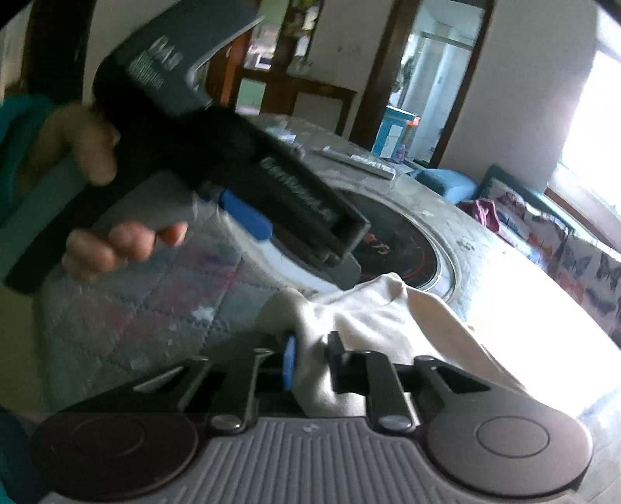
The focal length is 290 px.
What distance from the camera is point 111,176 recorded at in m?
0.111

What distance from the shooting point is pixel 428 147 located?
3.824 m

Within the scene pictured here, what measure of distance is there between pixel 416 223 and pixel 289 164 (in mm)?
347

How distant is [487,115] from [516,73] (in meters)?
0.421

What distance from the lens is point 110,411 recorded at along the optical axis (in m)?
0.050

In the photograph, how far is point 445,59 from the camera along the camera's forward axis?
10.019ft

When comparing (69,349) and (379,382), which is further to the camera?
(69,349)

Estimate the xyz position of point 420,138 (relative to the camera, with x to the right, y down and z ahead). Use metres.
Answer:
(1.666, -1.964, 3.838)

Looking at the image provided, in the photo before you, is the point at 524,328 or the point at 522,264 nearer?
the point at 524,328

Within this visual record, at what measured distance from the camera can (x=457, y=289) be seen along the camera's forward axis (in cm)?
30.2

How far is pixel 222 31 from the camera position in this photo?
93 mm

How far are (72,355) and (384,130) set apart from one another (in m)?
3.342

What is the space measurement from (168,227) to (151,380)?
0.103 metres

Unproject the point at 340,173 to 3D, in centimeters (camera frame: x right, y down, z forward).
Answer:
(5.3, -16.9, 49.4)

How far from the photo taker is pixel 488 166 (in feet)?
5.318

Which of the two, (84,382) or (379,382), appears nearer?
(379,382)

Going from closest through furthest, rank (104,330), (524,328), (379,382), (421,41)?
(379,382), (104,330), (524,328), (421,41)

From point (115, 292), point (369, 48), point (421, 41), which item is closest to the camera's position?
point (115, 292)

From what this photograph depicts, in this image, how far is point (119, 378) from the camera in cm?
13.4

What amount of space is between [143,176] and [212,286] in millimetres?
111

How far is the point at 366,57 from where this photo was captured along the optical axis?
1981mm

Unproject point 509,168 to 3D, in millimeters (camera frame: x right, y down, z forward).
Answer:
(1335, -675, 1523)

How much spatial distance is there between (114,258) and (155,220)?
0.032 metres
